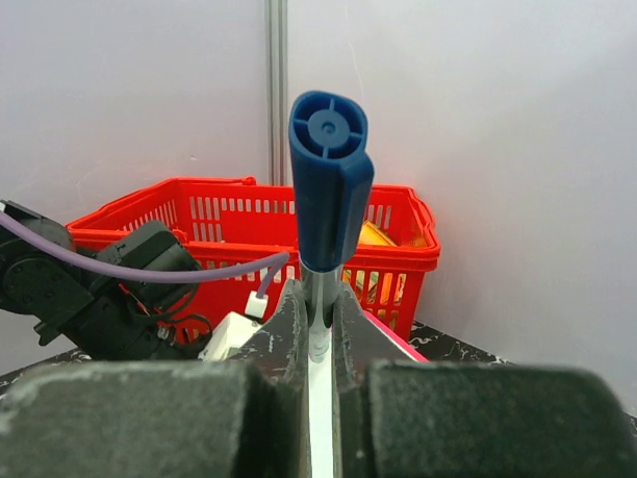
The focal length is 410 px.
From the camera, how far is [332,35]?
753 mm

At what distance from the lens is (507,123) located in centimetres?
56.9

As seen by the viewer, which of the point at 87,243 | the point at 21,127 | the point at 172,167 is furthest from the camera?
the point at 172,167

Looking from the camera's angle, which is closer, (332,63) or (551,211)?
(551,211)

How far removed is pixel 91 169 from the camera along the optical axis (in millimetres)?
657

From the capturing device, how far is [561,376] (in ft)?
0.11

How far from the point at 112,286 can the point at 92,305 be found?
2.3 cm

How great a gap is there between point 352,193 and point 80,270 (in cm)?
31.5

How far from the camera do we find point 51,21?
57.3 centimetres

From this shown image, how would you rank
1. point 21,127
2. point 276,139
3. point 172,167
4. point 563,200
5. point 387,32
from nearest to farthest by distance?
point 563,200 < point 21,127 < point 387,32 < point 172,167 < point 276,139

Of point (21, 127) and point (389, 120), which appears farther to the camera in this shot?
point (389, 120)

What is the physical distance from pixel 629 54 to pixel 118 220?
0.67 metres

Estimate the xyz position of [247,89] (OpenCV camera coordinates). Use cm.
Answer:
(-14.3, -30.1, 81.9)

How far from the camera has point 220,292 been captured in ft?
1.61

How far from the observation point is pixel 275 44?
0.82m

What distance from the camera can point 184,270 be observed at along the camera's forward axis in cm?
35.8

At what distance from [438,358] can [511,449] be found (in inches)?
26.34

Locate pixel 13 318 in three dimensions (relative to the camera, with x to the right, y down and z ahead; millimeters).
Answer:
(-464, 120, 621)

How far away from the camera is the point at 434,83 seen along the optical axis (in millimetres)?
636

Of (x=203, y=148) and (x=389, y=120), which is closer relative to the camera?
(x=389, y=120)

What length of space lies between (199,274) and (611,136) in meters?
0.50

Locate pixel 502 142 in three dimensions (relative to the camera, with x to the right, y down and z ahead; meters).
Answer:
(0.265, -0.140, 0.581)

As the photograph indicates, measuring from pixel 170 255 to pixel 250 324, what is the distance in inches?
3.79
